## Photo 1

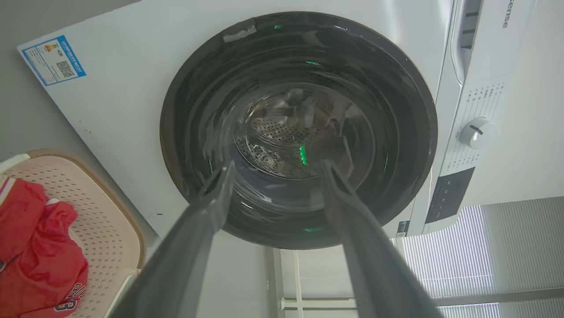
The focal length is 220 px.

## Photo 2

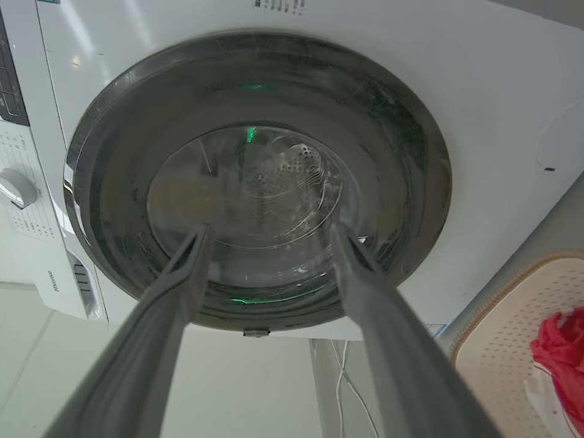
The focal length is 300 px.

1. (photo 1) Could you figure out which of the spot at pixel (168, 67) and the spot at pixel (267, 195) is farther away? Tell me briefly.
That would be the spot at pixel (267, 195).
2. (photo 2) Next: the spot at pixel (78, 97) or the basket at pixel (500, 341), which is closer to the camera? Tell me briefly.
That would be the spot at pixel (78, 97).
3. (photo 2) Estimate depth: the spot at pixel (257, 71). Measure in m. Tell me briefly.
Somewhere near 0.273 m.
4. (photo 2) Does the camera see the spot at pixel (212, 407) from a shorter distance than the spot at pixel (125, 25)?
No.
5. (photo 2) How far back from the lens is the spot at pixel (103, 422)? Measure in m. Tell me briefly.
The spot at pixel (103, 422) sits about 0.053 m away.
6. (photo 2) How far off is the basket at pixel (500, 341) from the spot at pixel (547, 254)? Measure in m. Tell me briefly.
About 0.199 m.
